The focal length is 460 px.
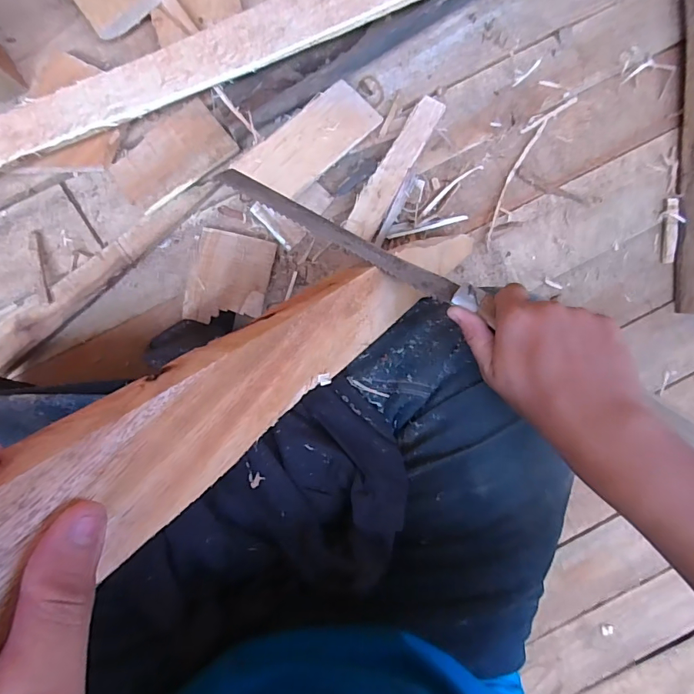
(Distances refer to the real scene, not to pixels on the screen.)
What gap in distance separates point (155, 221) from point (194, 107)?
13.2 centimetres

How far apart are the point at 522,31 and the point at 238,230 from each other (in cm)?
39.6

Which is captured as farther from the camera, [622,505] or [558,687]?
[558,687]

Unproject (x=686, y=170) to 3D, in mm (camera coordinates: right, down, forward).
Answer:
(397, -205, 530)

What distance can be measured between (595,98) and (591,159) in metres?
0.069

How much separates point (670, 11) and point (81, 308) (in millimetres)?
756

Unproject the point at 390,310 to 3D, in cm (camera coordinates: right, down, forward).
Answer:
(3.2, -2.6, 33.6)

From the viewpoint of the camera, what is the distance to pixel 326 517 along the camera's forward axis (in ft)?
1.139

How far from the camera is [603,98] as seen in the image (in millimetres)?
537

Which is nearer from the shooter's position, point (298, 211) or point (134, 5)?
point (298, 211)

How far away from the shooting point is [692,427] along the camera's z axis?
301 millimetres

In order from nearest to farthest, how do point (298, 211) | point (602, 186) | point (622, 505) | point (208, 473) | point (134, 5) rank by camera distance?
point (208, 473) < point (622, 505) < point (298, 211) < point (134, 5) < point (602, 186)

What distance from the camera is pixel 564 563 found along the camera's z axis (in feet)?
1.797

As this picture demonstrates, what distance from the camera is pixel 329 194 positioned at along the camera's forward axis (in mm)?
520

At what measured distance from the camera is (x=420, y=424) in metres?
0.363

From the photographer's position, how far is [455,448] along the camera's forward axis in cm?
34.9

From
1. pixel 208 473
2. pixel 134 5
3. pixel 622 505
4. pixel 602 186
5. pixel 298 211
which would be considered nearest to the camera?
pixel 208 473

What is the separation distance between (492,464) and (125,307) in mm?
425

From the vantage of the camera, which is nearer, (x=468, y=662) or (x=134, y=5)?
(x=468, y=662)

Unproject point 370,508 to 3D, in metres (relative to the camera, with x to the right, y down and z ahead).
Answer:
(0.017, 0.120, 0.333)

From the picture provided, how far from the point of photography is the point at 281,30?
45.9 cm

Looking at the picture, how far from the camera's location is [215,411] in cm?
19.4

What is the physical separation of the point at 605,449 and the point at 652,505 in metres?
0.036
